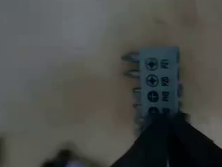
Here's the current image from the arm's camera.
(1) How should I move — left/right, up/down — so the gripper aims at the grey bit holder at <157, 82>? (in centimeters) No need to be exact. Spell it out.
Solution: Left: zero centimetres, up: two centimetres
